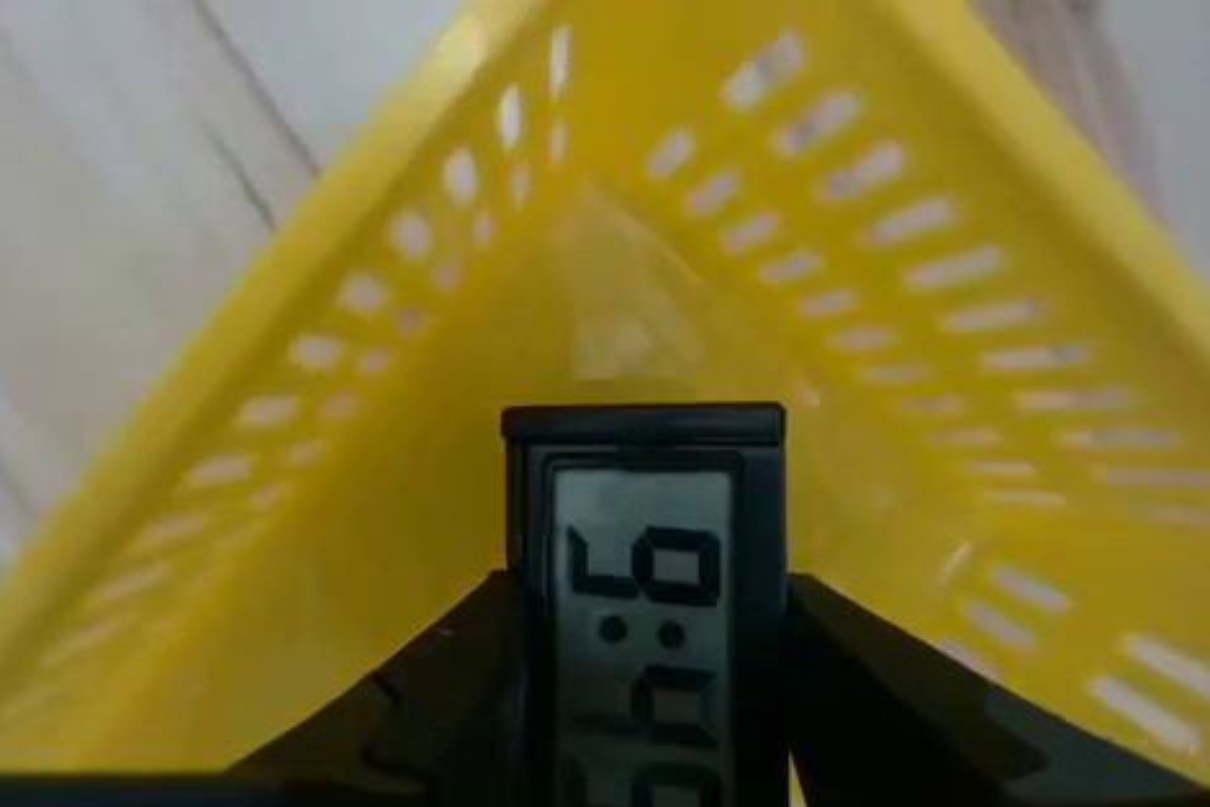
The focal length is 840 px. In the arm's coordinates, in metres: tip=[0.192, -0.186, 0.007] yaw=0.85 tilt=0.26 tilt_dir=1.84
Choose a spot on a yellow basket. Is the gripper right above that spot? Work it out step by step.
Yellow basket: pixel (985, 386)
Spot straight below the gripper: (654, 611)
Gap right in the picture ≈ 0.041 m
Gap up in the picture ≈ 0.029 m
Picture right, in the arm's axes = (cos(yaw), sin(yaw)) = (cos(0.85), sin(0.85)) = (0.660, 0.751)
Picture up, in the arm's axes = (-sin(yaw), cos(yaw)) = (-0.751, 0.660)
Move = gap right * picture right + gap up * picture up = 0.041 * (0.660, 0.751) + 0.029 * (-0.751, 0.660) = (0.005, 0.050) m
New position = tip + move = (0.192, -0.186) + (0.005, 0.050) = (0.197, -0.136) m
Distance to move = sqrt(0.005^2 + 0.050^2) = 0.050 m
Lined up (within 0.02 m)? 0.050 >= 0.02, so no
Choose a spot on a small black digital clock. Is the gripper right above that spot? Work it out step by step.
Small black digital clock: pixel (646, 654)
Spot straight below the gripper: (654, 611)
Gap right in the picture ≈ -0.004 m
Gap up in the picture ≈ 0.000 m
Picture right, in the arm's axes = (cos(yaw), sin(yaw)) = (cos(0.85), sin(0.85)) = (0.660, 0.751)
Picture up, in the arm's axes = (-sin(yaw), cos(yaw)) = (-0.751, 0.660)
Move = gap right * picture right + gap up * picture up = -0.004 * (0.660, 0.751) + 0.000 * (-0.751, 0.660) = (-0.003, -0.003) m
New position = tip + move = (0.192, -0.186) + (-0.003, -0.003) = (0.189, -0.189) m
Distance to move = sqrt((-0.003)^2 + (-0.003)^2) = 0.004 m
Lined up (within 0.02 m)? 0.004 < 0.02, so yes
